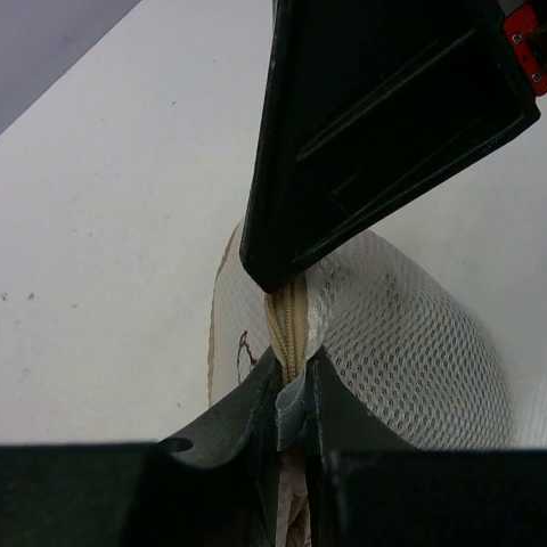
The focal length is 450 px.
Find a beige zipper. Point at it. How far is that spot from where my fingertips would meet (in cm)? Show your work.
Where the fingertips would meet: pixel (305, 350), depth ≈ 14.8 cm
Beige zipper: pixel (285, 307), depth ≈ 13.7 cm
Ahead = object depth - fingertip depth = 13.7 - 14.8 = -1.1 cm
Right of the fingertips ≈ -0.5 cm
Down from the fingertips ≈ -1.5 cm
Total distance = √(ahead² + right² + down²) = √((-1.1)² + (-0.5)² + (-1.5)²) = 1.9 cm
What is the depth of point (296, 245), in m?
0.121
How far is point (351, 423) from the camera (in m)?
0.083
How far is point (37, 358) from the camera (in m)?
0.346
